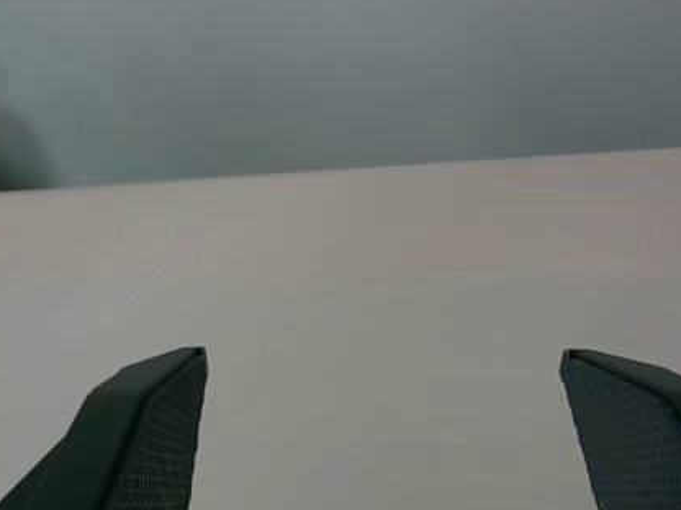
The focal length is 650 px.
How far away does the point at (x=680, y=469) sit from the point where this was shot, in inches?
Somewhere near 2.8 in.
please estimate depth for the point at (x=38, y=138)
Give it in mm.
It's roughly 834 mm from the lens.
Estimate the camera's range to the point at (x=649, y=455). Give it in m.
Roughly 0.077 m.
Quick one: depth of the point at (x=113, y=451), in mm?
Roughly 64 mm.
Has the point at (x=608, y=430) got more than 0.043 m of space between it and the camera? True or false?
true
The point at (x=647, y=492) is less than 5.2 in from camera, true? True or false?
true
